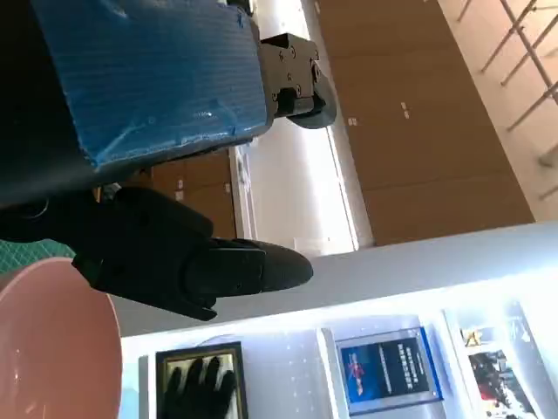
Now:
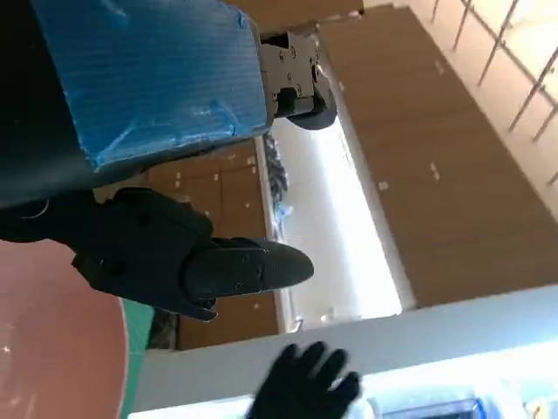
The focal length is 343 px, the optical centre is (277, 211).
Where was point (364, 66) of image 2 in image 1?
out of view
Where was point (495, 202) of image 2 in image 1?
[459, 145]
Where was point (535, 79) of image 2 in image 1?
[515, 19]
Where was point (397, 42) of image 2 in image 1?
out of view
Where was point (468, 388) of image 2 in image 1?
[414, 317]
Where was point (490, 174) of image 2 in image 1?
[458, 116]
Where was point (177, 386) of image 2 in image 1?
[135, 317]
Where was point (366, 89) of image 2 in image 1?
[344, 14]
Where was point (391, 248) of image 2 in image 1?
[355, 186]
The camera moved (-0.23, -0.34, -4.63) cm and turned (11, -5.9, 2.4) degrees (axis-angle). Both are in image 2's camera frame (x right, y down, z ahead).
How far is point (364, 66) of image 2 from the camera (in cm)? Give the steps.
Match in image 1: out of view, so can't triangulate
Estimated depth ≈ 305.0 cm
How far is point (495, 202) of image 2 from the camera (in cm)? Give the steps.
Match in image 1: (459, 145)
Lens distortion: small
Corrected for the turn = (459, 145) rotated by (-11, 5.9, -2.4) degrees = (501, 201)
Shift in x = 501 − 495 = 6 px, too small to triangulate
Estimated depth ≈ 203.9 cm
